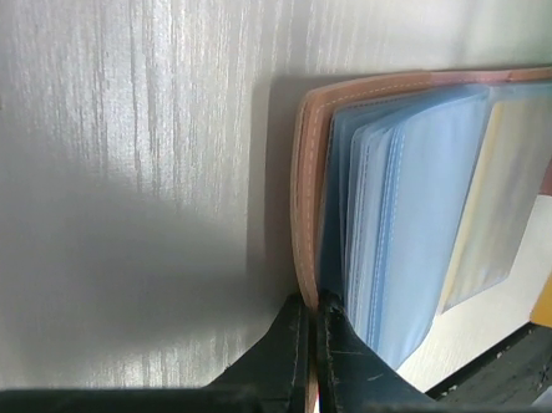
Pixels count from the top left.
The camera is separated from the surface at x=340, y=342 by 99 mm.
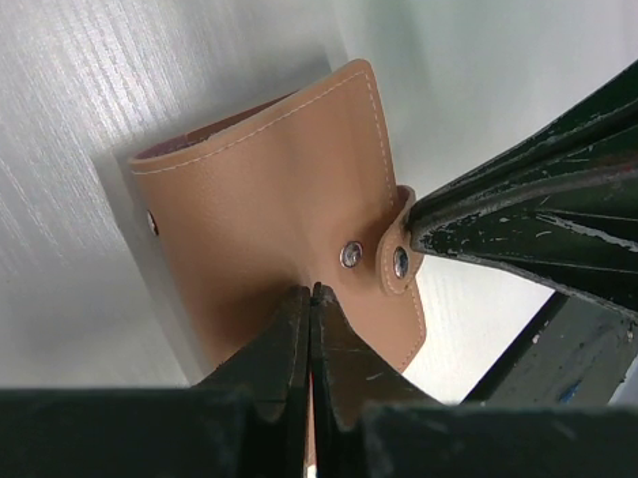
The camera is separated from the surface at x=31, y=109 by 112 mm.
